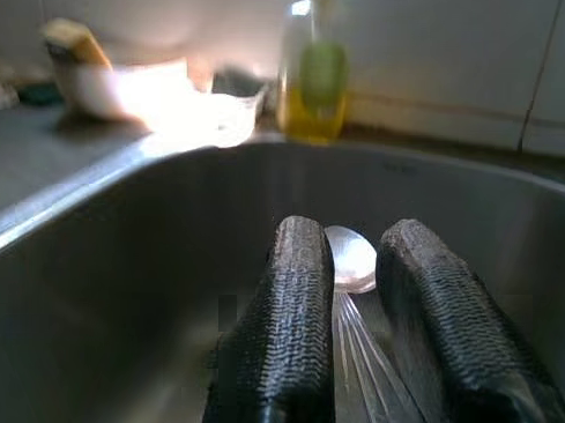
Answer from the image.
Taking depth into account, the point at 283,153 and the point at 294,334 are 16 inches apart.
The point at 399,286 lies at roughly 3 inches from the camera.
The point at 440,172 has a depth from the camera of 17 inches.
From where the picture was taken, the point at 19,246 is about 11 inches away.
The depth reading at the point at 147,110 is 19 inches.
